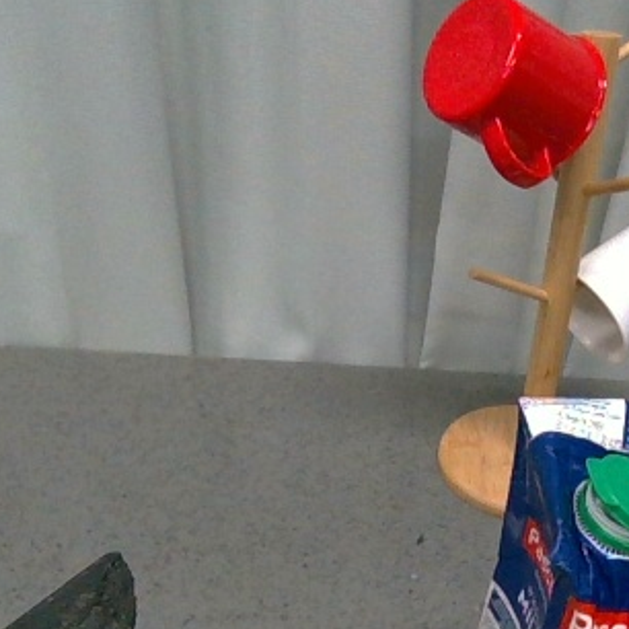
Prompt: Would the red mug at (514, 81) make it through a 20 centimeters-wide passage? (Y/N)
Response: Y

